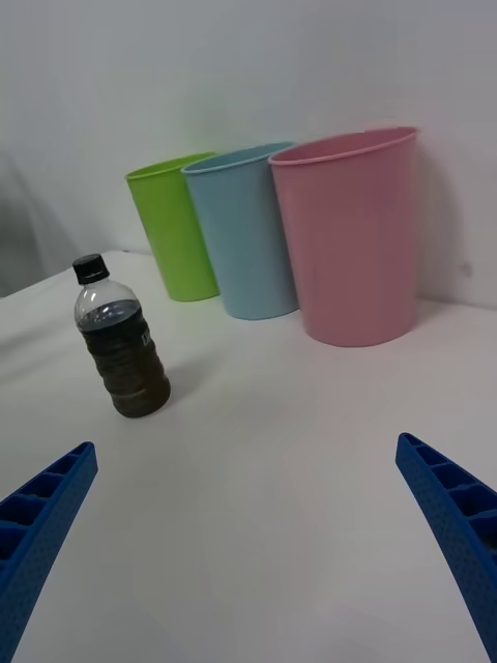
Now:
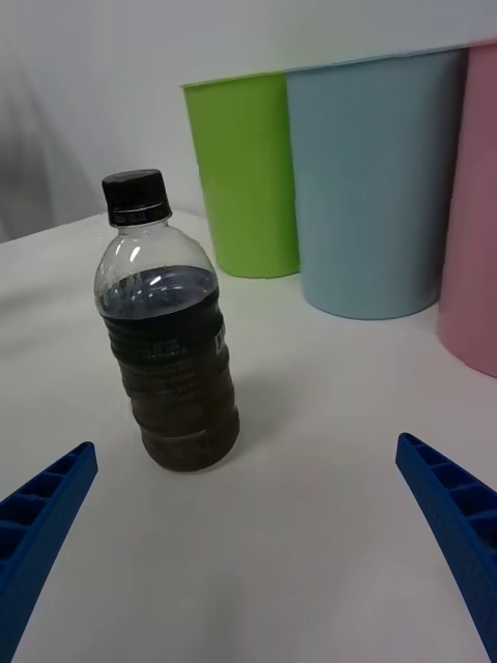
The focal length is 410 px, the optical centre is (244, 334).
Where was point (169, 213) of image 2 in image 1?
[108, 274]
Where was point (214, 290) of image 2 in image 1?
[138, 309]
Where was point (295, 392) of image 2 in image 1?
[208, 368]
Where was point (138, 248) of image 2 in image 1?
[94, 293]
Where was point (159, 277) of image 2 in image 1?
[107, 307]
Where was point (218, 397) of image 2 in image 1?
[151, 369]
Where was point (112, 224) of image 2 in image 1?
[80, 284]
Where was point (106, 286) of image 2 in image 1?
[80, 316]
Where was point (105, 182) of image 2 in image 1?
[74, 264]
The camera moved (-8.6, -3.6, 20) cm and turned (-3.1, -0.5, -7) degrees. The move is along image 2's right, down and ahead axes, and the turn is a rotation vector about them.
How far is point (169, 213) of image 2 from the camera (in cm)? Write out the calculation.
In image 1: (108, 274)
Lens distortion: small
Without the rotation = (108, 274) rotated by (3.1, 0.5, 7) degrees = (120, 235)
Shift in x = 120 − 169 = -49 px
Pixels from centre = 120 − 244 = -124 px
Depth = (focal length × move right − pixels from centre × move ahead) / shift = (410 × (-8.6) − (-124) × 20) / (-49) = (-3526 − (-2480)) / (-49) = -1046 / (-49) = 21.3 cm
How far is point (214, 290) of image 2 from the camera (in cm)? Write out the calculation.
In image 1: (138, 309)
Lens distortion: small
Without the rotation = (138, 309) rotated by (3.1, 0.5, 7) degrees = (146, 274)
Shift in x = 146 − 214 = -68 px
Pixels from centre = 146 − 244 = -98 px
Depth = (focal length × move right − pixels from centre × move ahead) / shift = (410 × (-8.6) − (-98) × 20) / (-68) = (-3526 − (-1960)) / (-68) = -1566 / (-68) = 23.0 cm
